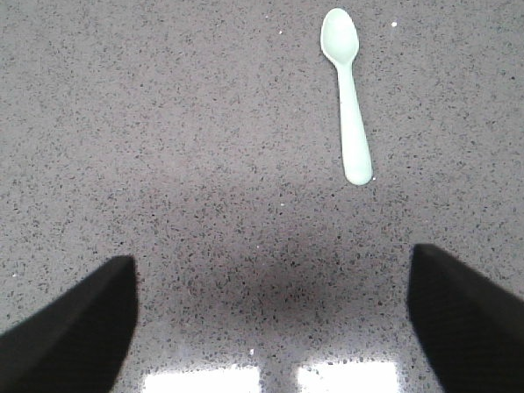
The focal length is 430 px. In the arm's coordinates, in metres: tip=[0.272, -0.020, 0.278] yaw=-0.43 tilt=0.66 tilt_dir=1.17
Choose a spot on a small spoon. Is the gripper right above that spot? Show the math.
Small spoon: at (338, 38)
Going straight down, the gripper lands at: (271, 287)
Error right in the image ≈ 0.056 m
Error up in the image ≈ 0.213 m
Image right, in the arm's axes = (cos(yaw), sin(yaw)) = (cos(-0.43), sin(-0.43)) = (0.909, -0.417)
Image up, in the arm's axes = (-sin(yaw), cos(yaw)) = (0.417, 0.909)
Move = error right × image right + error up × image up = 0.056 × (0.909, -0.417) + 0.213 × (0.417, 0.909) = (0.140, 0.170) m
Goal = tip + move = (0.272, -0.020) + (0.140, 0.170) = (0.412, 0.150) m
Distance to move = √(0.140² + 0.170²) = 0.220 m
Lined up (within 0.02 m)? 0.220 ≥ 0.02, so no
